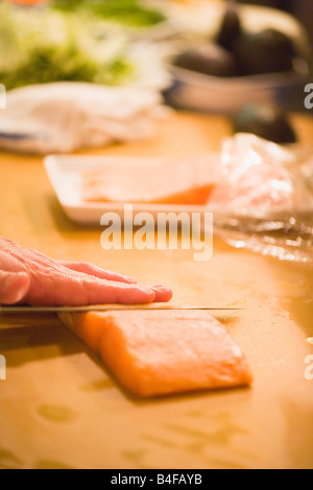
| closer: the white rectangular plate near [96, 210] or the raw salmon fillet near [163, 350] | the raw salmon fillet |
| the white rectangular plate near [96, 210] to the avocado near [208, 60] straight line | 508 mm |
